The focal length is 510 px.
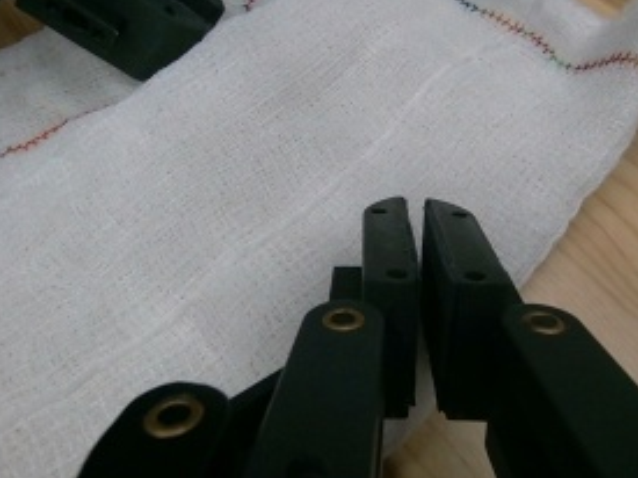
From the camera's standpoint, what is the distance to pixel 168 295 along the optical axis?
10.1 cm

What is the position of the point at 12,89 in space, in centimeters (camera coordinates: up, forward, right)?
(4.3, 15.3, -8.7)

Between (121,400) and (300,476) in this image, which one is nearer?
(300,476)

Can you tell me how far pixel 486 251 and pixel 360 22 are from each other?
8.9 cm

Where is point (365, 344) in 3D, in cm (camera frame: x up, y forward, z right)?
(-1.3, 6.3, 0.6)

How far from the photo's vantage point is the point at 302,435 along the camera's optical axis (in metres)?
0.051

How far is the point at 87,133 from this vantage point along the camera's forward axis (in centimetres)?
13.0

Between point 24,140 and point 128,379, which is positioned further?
point 24,140

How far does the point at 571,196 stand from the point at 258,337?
0.239 ft

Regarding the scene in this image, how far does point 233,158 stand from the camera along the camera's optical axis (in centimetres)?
11.5

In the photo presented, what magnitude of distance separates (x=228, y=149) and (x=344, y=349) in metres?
0.068

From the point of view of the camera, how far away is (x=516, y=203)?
10.3 cm

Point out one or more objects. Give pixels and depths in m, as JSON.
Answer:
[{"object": "cloth", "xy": [233, 179], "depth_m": 0.112}]

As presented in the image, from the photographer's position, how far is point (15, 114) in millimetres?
148

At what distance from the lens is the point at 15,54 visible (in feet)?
0.518

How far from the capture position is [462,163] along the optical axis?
0.365 feet

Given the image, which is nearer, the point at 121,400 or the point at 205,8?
the point at 121,400
